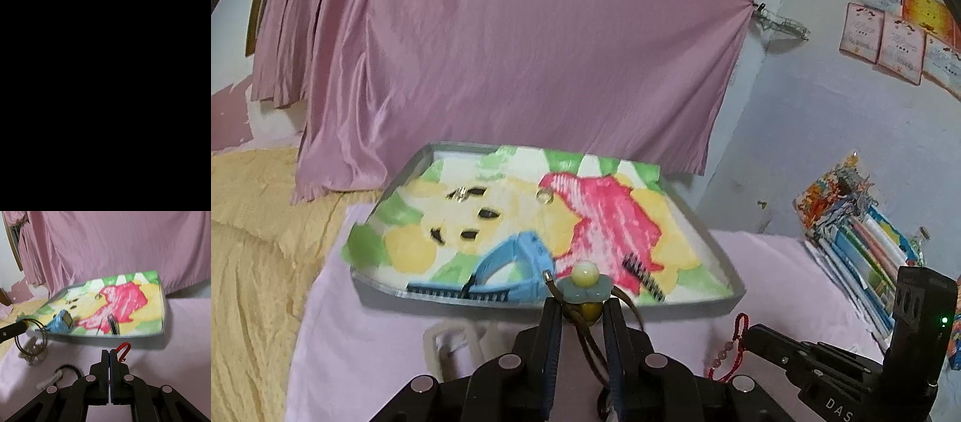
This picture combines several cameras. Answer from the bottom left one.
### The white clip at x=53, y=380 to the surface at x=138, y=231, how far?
About 0.985 metres.

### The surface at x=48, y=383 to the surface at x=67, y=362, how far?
About 0.052 metres.

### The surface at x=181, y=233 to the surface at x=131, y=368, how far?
About 0.990 metres.

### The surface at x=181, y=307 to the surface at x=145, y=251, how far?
About 0.753 metres.

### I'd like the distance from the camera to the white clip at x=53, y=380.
Its depth is about 0.172 metres.

